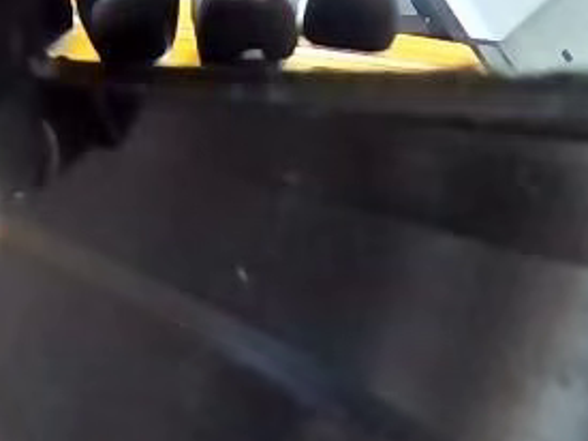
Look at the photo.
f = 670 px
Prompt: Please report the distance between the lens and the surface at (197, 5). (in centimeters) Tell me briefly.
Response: Estimated at 11.3 centimetres.

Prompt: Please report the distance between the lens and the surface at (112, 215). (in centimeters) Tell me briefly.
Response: Estimated at 12.2 centimetres.

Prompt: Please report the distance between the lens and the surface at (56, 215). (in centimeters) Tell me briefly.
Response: Estimated at 13.4 centimetres.

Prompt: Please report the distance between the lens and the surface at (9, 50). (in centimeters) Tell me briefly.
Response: Estimated at 7.1 centimetres.

